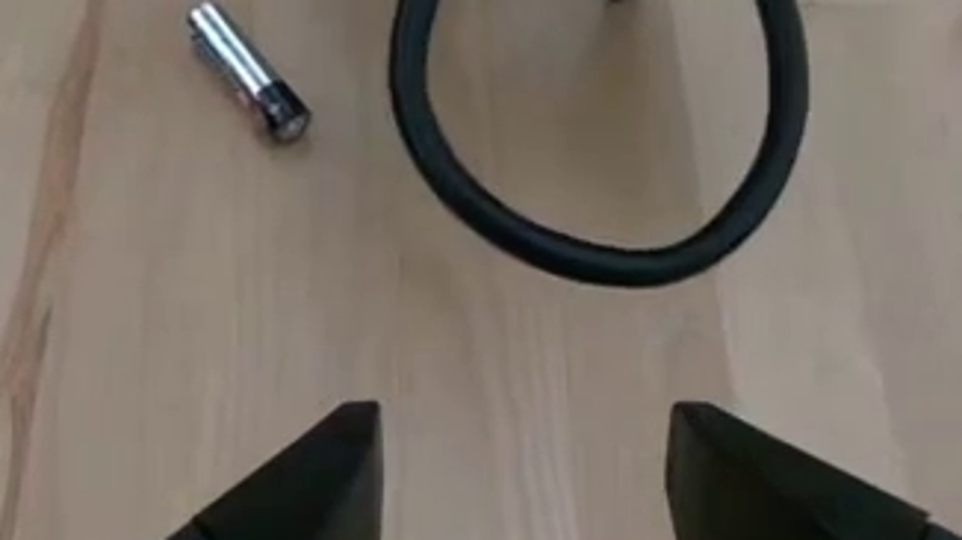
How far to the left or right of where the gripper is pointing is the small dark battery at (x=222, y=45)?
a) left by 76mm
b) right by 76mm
a) left by 76mm
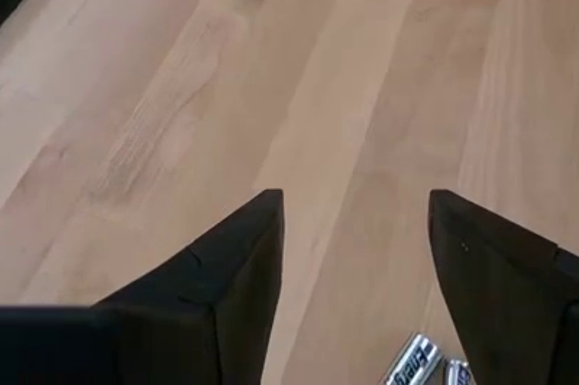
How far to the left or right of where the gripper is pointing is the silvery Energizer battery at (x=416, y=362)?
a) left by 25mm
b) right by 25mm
b) right by 25mm
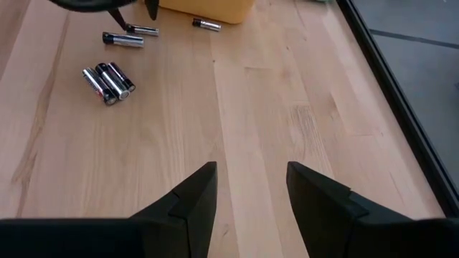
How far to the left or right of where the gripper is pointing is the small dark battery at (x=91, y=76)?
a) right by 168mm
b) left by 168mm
b) left by 168mm
